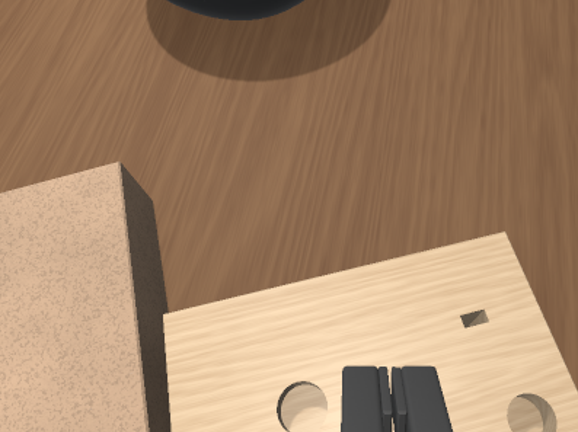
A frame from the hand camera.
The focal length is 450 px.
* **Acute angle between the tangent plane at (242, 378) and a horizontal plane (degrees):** 0
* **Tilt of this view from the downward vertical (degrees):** 28
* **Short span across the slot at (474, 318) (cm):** 0.5
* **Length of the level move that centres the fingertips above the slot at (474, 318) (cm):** 4.4
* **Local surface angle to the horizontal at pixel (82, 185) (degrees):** 0
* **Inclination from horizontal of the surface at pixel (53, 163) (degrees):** 0
